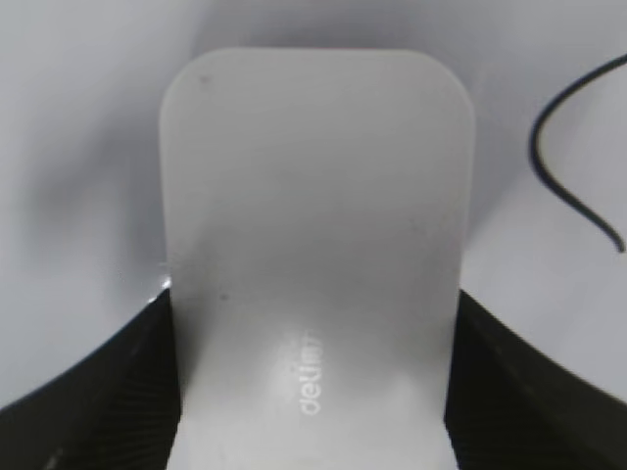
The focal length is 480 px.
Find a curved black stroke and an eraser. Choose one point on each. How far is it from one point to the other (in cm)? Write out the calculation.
Curved black stroke: pixel (536, 147), depth ≈ 14.0 cm
Eraser: pixel (313, 225), depth ≈ 9.6 cm
Gap in the image plane ≈ 6.8 cm
Depth gap = 14.0 − 9.6 = 4.4 cm
Straight-line distance = √(gap in the image plane² + depth gap²) = √(6.8² + 4.4²) = 8.1 cm
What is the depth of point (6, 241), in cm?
13.8
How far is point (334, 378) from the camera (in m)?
0.104
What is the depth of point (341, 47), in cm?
12.7
